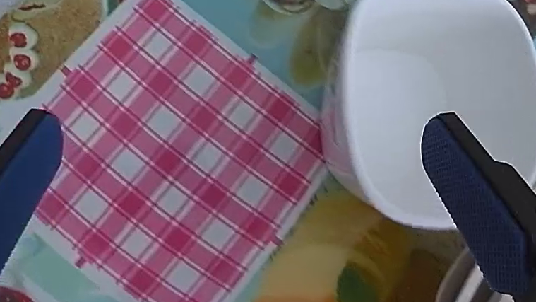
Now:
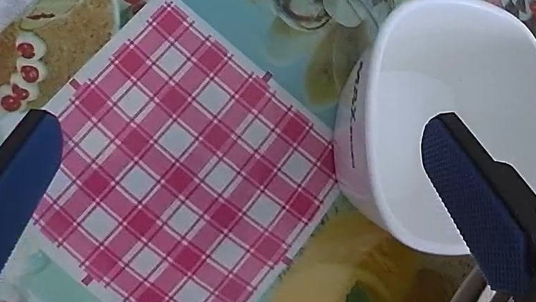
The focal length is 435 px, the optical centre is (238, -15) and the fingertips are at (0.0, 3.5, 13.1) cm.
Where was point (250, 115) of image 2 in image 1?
[235, 96]
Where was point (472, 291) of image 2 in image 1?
[463, 270]
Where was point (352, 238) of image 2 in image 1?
[342, 219]
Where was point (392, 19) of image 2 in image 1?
out of view
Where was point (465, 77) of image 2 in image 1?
[449, 56]
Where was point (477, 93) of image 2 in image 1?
[464, 73]
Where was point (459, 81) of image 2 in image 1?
[443, 60]
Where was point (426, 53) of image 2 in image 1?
[408, 31]
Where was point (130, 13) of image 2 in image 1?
[117, 1]
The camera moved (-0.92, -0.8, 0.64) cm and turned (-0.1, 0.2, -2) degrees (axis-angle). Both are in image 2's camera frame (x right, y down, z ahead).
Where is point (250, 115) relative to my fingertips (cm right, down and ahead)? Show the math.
In image 1: (235, 96)
Lens distortion: small
Corrected for the turn = (235, 96) rotated by (0.1, -0.2, 2) degrees = (230, 95)
Shift in x = 230 - 250 = -20 px
Pixels from centre = 230 - 238 = -8 px
Depth = (focal length * move right - pixels from centre * move ahead) / shift = (435 * (-0.92) - (-8) * 0.64) / (-20) = (-400.2 - (-5.12)) / (-20) = -395.08 / (-20) = 19.8 cm
Right of the camera ≈ 0.6 cm
Down from the camera ≈ 6.1 cm
Offset = (right, down, depth) - fingertips = (0.6, 6.1, 19.8) - (0.0, 3.5, 13.1) = (0.6, 2.6, 6.7) cm
Is that point where the fingertips would close? no
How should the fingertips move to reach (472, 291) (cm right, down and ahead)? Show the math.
In image 1: (463, 270)
Lens distortion: too large to triangulate
Depth ≈ 14.3 cm
Right of the camera ≈ 11.0 cm
Down from the camera ≈ 14.3 cm
Offset = (right, down, depth) - fingertips = (11.0, 14.3, 14.3) - (0.0, 3.5, 13.1) = (11.0, 10.8, 1.2) cm
Is that point where the fingertips would close? no
